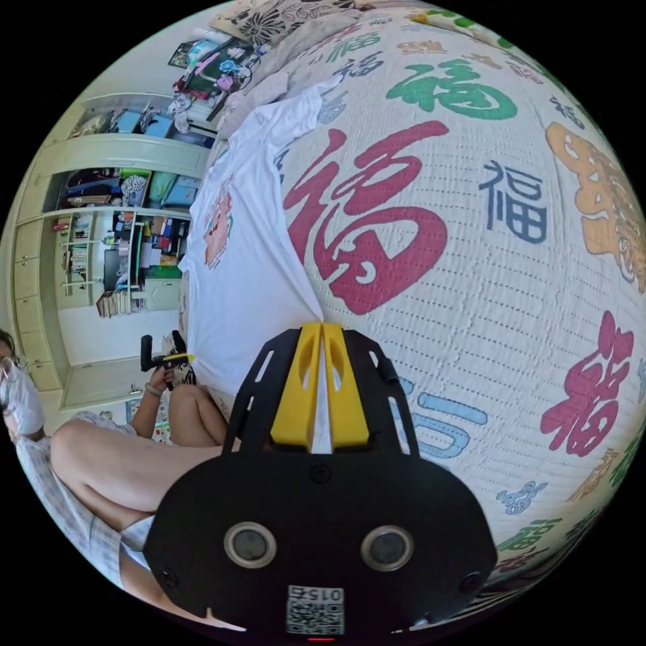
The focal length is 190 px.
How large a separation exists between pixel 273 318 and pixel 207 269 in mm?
318

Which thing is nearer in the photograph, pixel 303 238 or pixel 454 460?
pixel 454 460

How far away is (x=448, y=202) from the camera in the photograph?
105mm

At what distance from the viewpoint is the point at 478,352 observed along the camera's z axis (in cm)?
10.4

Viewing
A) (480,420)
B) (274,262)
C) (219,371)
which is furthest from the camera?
(219,371)

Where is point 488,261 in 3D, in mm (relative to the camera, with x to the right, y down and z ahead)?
(112, -45, 95)

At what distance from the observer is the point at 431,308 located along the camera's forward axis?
12.4 centimetres

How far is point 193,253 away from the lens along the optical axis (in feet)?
1.66

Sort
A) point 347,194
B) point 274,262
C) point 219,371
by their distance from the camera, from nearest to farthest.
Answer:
point 347,194, point 274,262, point 219,371

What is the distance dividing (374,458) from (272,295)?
0.735ft

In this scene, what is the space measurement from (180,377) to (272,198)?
0.74 meters

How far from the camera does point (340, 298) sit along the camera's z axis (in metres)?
0.17

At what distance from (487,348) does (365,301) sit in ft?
0.34

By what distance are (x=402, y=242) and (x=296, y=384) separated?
128 millimetres

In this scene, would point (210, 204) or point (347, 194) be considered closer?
point (347, 194)

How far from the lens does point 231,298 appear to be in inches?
12.58

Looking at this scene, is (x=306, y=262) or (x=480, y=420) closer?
(x=480, y=420)

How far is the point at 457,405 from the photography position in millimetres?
114

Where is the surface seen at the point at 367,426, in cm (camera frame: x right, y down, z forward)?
(1.6, 3.6, 6.2)

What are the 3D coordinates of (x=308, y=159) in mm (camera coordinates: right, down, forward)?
(-20, -212, 184)

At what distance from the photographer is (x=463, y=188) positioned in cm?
9.5

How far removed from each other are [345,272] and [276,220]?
0.447ft

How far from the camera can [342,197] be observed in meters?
0.16
